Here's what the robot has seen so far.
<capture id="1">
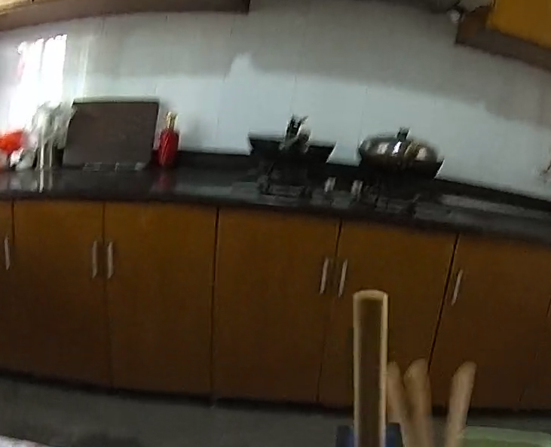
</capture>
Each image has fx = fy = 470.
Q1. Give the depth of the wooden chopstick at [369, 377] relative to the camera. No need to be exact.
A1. 0.1 m

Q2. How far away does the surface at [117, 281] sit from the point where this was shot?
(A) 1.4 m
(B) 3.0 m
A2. (A)

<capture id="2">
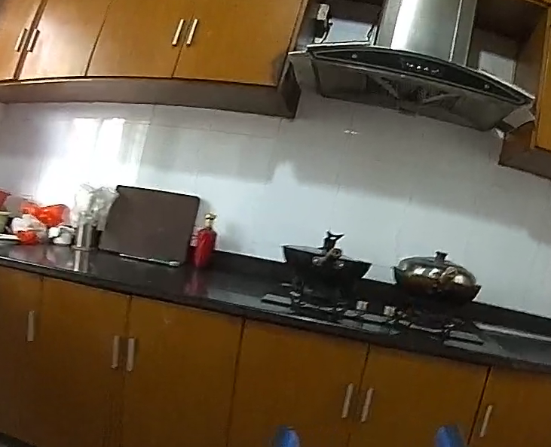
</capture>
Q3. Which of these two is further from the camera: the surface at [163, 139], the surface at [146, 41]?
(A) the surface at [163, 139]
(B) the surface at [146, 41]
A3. (A)

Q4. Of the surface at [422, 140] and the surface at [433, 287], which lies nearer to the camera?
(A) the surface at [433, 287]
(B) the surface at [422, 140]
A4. (A)

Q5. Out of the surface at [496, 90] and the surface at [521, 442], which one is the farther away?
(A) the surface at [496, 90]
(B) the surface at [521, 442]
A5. (A)

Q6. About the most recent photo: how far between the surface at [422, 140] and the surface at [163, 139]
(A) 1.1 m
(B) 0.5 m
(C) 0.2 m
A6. (A)

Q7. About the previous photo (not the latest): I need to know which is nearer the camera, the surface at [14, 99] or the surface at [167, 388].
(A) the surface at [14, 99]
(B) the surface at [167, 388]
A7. (B)

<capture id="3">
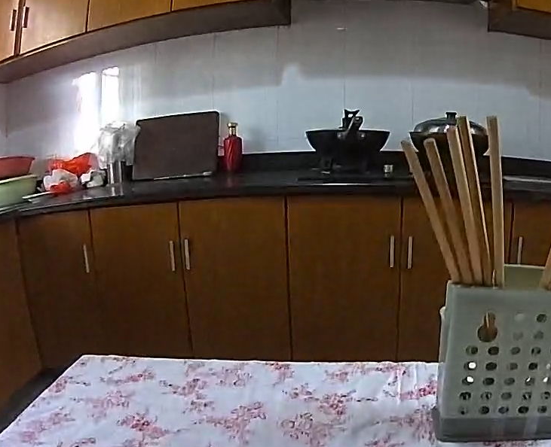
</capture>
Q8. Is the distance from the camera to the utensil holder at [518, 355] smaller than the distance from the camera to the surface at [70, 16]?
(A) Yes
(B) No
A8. (A)

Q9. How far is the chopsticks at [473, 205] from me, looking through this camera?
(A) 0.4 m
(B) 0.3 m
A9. (B)

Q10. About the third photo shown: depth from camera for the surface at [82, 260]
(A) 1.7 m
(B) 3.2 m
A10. (A)

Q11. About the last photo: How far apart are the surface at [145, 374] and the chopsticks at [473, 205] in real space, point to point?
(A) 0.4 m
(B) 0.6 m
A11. (A)

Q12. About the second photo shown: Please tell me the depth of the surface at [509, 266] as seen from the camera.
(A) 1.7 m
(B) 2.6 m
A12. (A)

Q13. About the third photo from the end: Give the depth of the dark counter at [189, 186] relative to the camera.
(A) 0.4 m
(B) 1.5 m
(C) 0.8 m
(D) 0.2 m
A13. (B)

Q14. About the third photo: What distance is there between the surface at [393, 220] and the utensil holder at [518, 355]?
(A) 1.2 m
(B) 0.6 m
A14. (A)

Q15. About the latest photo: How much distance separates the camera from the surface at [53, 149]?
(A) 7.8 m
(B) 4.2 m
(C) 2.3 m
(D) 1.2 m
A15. (C)

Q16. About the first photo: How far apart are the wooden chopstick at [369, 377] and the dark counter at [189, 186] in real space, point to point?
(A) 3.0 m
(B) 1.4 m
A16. (B)

